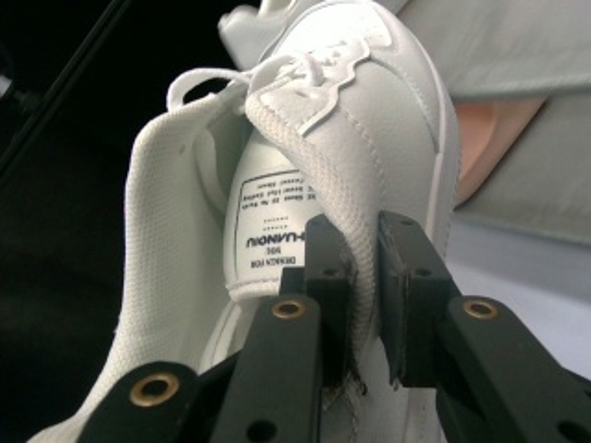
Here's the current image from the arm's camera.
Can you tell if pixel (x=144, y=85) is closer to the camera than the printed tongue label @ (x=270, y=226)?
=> No.
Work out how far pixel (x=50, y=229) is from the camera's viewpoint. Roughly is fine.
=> 1.20 m.
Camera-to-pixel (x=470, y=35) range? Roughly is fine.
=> 0.24 m.
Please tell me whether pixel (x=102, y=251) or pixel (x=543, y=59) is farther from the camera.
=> Pixel (x=102, y=251).
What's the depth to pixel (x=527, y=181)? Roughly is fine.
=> 0.37 m.
